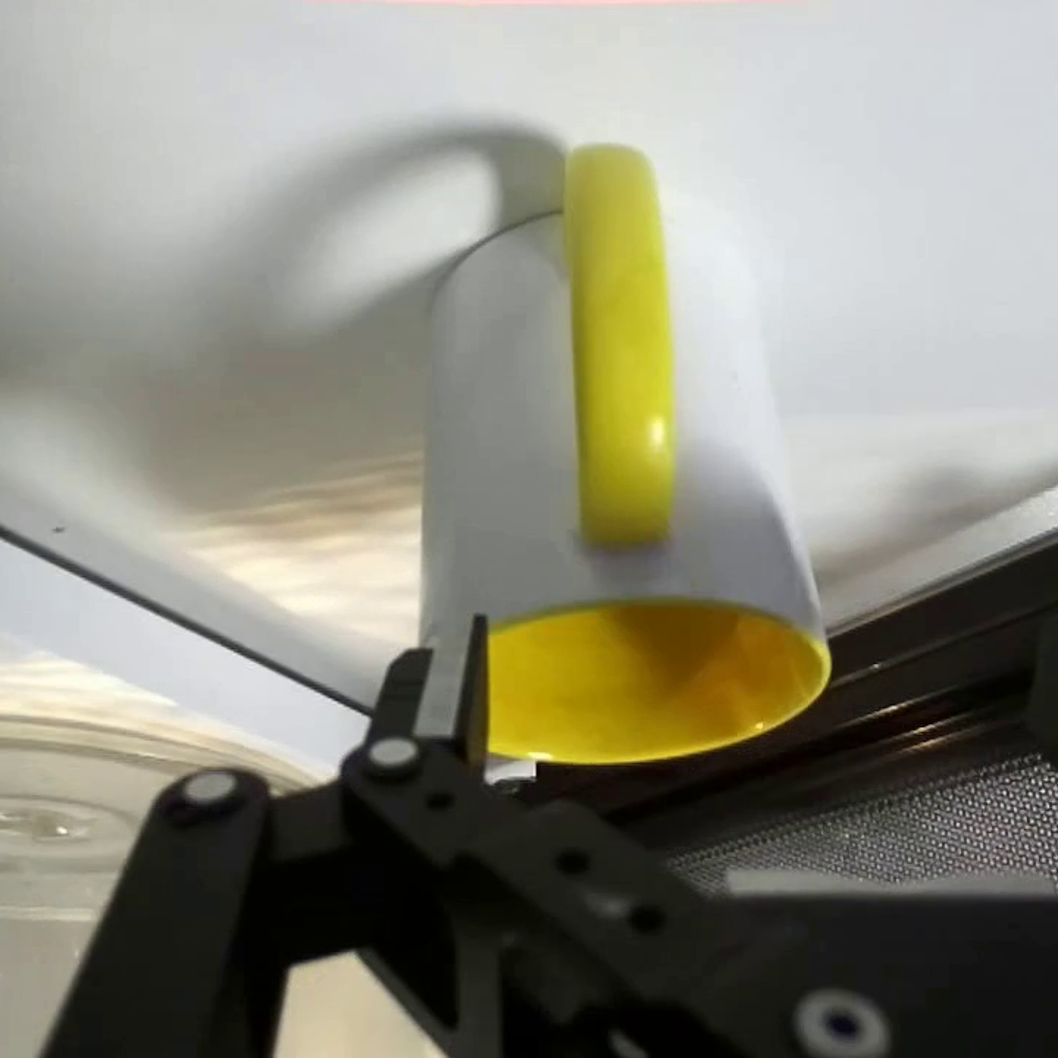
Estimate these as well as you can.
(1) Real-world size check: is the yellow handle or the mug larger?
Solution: mug
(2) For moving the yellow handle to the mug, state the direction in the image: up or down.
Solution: down
